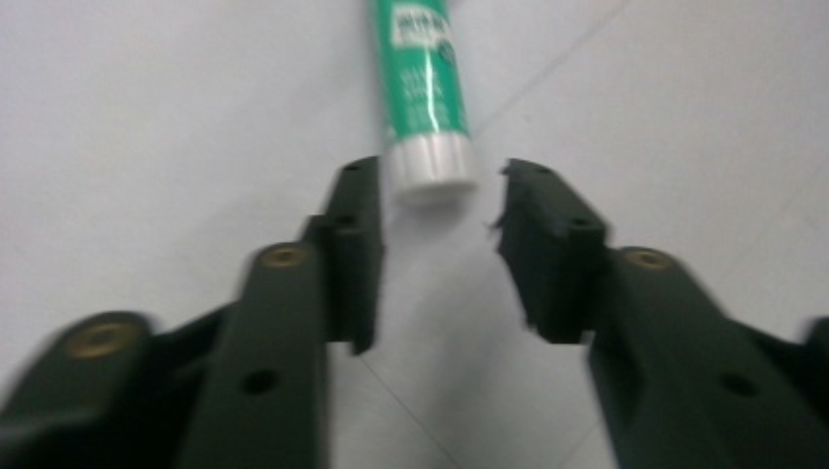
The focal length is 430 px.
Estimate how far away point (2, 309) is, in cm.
12.2
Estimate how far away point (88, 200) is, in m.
0.129
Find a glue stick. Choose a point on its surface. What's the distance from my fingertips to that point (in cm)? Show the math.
Where the fingertips would meet: pixel (433, 216), depth ≈ 10.8 cm
Glue stick: pixel (431, 159), depth ≈ 12.1 cm
Forward = object depth − fingertip depth = 12.1 − 10.8 = 1.3 cm
Right of the fingertips ≈ 0.0 cm
Down from the fingertips ≈ -1.7 cm
Distance = √(forward² + right² + down²) = √(1.3² + 0.0² + (-1.7)²) = 2.1 cm
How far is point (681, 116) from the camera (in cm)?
15.1
